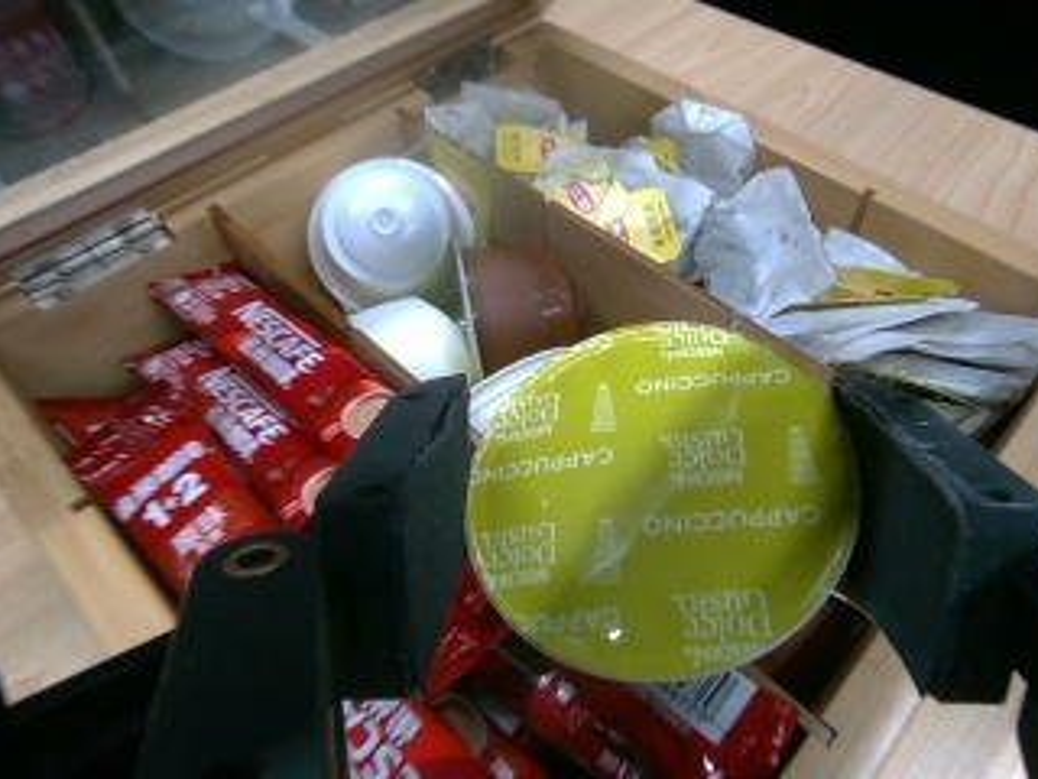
One person says the yellow cappuccino pod is left of the lid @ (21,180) in the camera view; another says right. Which word did the mistaken person use: left or right?
A) left
B) right
Answer: A
If a text caption were centered exactly between the yellow cappuccino pod and the lid, on which side of the caption would the yellow cappuccino pod be: right or left?
A) left
B) right
Answer: B
A laser rangefinder at the camera fires one pulse that strikes both the lid and the yellow cappuccino pod. Does the reflection off the lid come back later?
A) no
B) yes
Answer: B
Sliding a ruler held flat across the picture from its top edge downward, which of the lid or the yellow cappuccino pod does the ruler reach first?
A) the yellow cappuccino pod
B) the lid
Answer: B
